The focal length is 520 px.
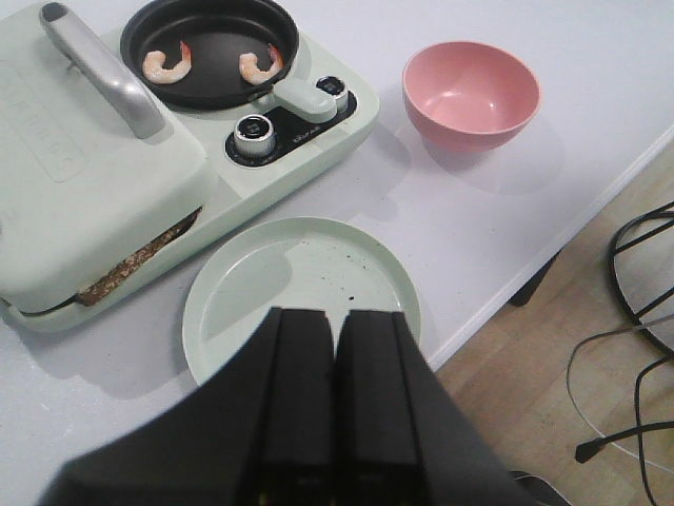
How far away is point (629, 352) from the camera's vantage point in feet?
4.291

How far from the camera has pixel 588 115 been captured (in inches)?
22.72

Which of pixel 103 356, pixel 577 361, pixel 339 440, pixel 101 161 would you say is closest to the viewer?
pixel 339 440

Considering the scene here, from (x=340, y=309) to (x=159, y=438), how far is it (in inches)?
14.22

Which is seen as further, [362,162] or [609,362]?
[609,362]

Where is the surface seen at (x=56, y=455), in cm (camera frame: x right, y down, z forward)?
(-19.4, 15.6, 35.9)

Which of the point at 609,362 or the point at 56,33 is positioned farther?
the point at 609,362

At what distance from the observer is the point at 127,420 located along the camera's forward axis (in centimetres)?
37.4

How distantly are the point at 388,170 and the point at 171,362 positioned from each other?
0.269 m

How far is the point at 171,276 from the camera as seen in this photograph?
1.439ft

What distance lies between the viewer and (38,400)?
1.243 ft

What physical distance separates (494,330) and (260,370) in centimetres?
130.1

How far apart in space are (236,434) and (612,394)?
1401mm

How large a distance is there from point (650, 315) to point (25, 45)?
1475 mm

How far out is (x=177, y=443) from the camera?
0.222ft

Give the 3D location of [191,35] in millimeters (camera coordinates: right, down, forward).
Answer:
(-151, -200, 536)

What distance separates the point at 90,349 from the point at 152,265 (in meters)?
0.086

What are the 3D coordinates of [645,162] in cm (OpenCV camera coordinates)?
(32.1, -7.0, 54.4)

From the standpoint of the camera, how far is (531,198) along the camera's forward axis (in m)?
0.508

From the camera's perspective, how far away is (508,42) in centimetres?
64.3

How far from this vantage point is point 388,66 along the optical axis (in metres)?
0.607

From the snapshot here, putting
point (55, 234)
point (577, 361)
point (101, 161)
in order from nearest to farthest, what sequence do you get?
point (55, 234) → point (101, 161) → point (577, 361)
